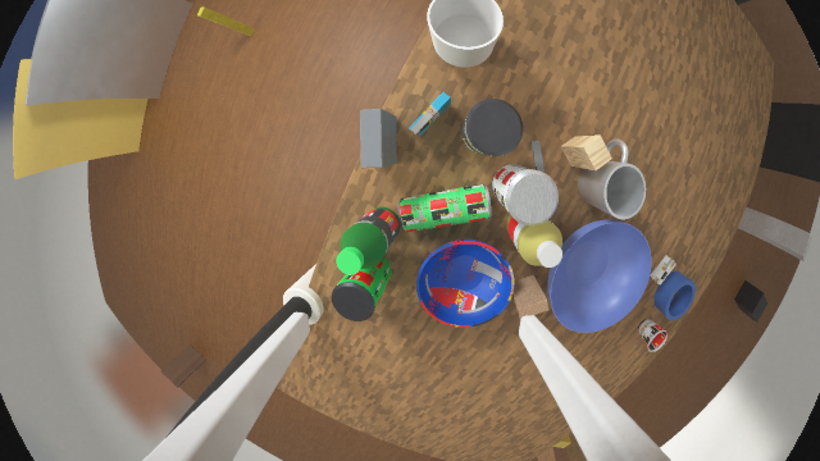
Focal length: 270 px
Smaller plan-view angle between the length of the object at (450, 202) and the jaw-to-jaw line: 12 deg
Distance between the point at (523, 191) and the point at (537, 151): 13cm
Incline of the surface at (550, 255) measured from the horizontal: 0 deg
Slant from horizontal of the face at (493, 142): 0 deg
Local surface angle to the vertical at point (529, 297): 1 deg
